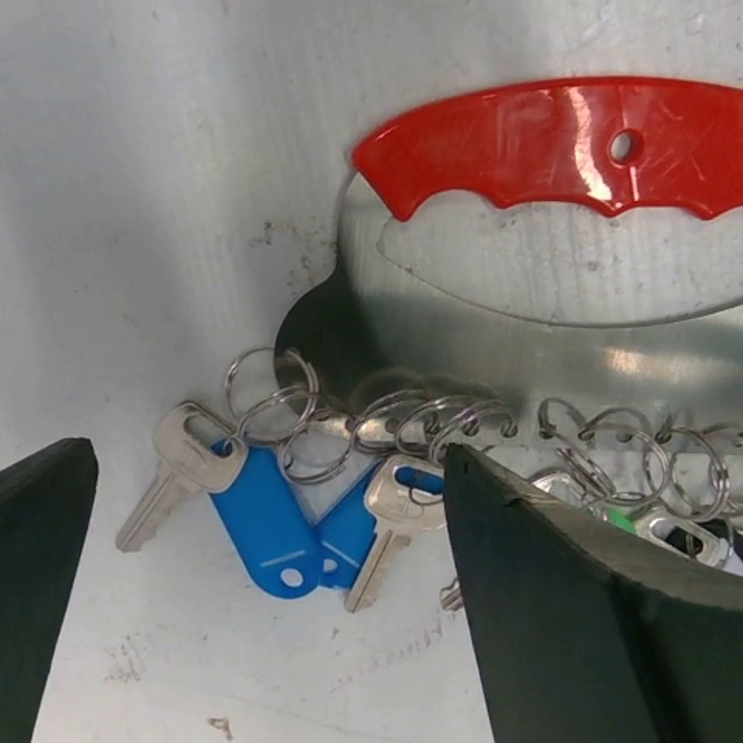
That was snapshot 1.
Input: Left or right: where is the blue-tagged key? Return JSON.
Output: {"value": "left"}
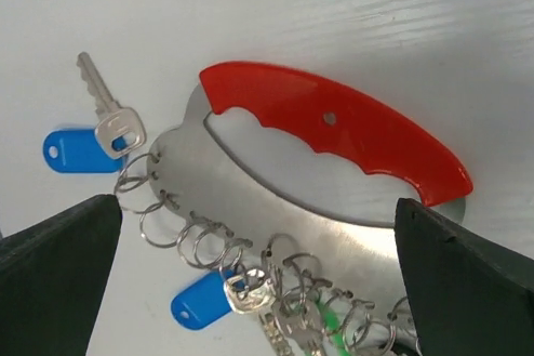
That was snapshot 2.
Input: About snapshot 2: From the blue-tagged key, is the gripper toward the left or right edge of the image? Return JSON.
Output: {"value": "right"}
